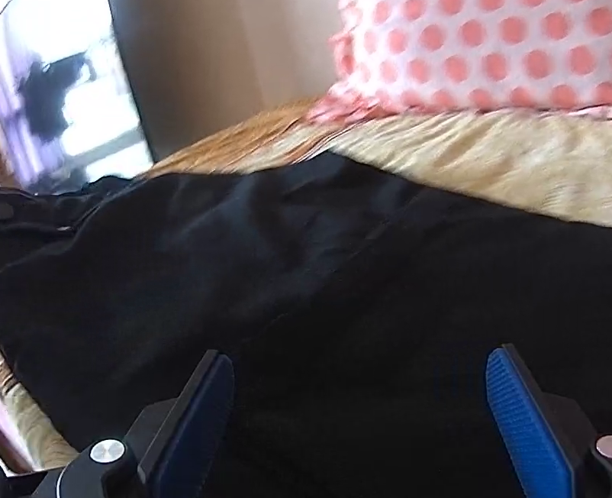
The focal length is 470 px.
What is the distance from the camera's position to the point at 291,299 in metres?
0.23

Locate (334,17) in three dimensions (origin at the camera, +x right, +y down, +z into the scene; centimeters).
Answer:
(3.8, -36.0, 67.1)

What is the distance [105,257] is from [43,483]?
27.4 cm

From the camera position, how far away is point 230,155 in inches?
21.36

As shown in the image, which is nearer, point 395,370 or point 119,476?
point 119,476

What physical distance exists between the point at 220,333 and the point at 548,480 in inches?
7.05

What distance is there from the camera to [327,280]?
9.29 inches

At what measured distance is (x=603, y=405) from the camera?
0.13 meters

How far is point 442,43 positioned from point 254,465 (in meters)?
0.44

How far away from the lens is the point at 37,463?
0.19 m

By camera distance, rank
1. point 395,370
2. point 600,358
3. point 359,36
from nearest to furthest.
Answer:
point 600,358
point 395,370
point 359,36

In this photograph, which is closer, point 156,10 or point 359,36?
point 359,36

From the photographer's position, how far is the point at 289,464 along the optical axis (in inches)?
6.10

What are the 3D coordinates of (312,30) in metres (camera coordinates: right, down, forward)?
(0.004, -0.356, 0.712)

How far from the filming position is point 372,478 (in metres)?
0.14

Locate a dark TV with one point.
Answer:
(85, 72)

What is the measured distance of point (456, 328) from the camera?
0.632 feet

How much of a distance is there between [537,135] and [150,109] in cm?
98.3
